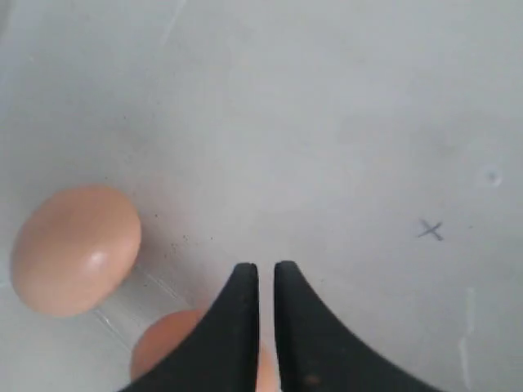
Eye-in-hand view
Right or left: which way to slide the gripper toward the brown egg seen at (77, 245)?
left
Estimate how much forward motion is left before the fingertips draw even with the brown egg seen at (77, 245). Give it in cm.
3.0 centimetres
